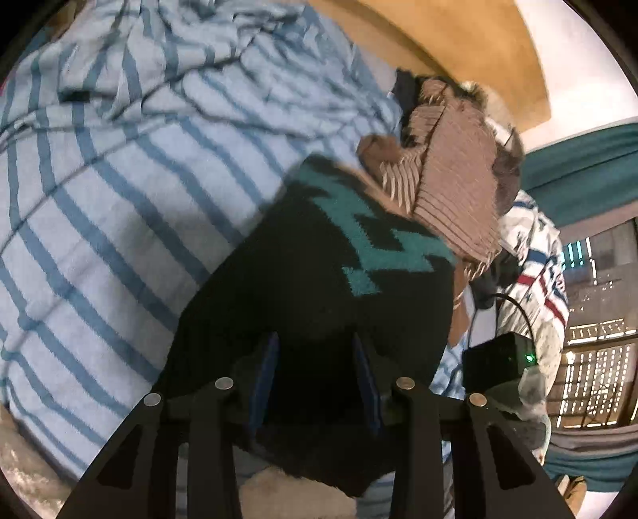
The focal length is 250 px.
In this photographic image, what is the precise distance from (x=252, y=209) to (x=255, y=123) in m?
0.097

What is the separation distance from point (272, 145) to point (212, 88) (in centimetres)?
9.4

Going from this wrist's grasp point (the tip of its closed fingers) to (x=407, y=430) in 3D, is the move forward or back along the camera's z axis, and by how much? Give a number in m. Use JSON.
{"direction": "back", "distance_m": 0.076}

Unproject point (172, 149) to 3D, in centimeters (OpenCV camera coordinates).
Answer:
(-12.7, -11.1, 17.5)

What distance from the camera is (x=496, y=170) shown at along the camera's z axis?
52.6 centimetres

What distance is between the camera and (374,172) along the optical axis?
0.312m

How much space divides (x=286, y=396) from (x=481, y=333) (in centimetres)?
57.3

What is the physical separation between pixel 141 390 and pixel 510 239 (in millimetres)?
803

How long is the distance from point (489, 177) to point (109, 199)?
2.031ft

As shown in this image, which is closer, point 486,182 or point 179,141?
point 179,141

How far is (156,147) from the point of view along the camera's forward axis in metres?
0.165

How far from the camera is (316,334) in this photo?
122 mm

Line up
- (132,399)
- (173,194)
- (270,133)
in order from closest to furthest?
(132,399) → (173,194) → (270,133)

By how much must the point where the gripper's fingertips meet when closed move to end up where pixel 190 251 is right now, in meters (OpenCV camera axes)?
(-0.098, -0.052, 0.049)

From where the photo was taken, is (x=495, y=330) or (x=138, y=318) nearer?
(x=138, y=318)

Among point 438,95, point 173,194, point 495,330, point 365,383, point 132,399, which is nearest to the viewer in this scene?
point 365,383

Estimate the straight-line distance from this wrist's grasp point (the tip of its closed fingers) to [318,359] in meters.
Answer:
0.014

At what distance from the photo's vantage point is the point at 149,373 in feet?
0.463

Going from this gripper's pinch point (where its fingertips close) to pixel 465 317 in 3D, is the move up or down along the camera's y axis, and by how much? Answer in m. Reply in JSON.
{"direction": "down", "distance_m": 0.053}

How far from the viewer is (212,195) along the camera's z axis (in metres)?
0.195

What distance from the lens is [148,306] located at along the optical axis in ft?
0.497

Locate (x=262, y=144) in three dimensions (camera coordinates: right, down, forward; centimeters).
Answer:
(-5.4, -13.5, 23.1)

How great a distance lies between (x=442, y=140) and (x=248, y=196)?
0.343m

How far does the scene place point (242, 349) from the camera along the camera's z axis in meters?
0.124

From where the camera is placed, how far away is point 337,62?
314 mm

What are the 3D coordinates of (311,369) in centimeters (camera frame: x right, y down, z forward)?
(-0.1, 5.0, 12.1)

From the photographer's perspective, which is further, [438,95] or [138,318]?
[438,95]
